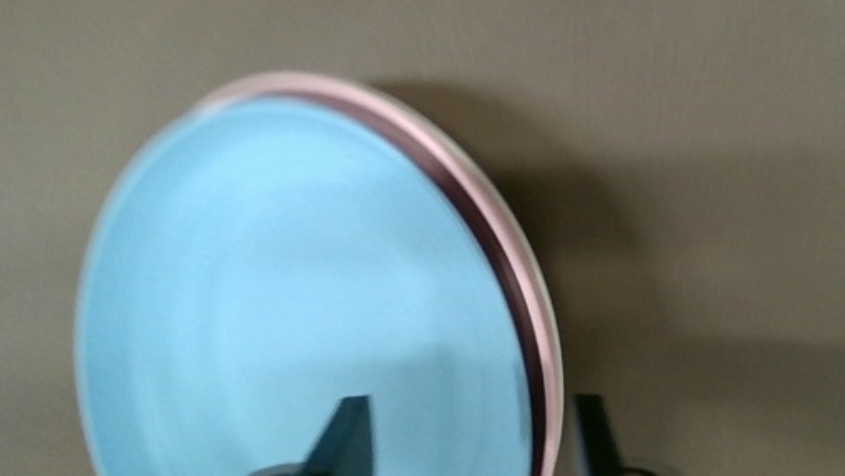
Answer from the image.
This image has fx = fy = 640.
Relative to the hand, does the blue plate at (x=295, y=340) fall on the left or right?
left

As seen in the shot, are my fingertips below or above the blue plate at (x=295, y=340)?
below

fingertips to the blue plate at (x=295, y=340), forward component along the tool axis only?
60mm

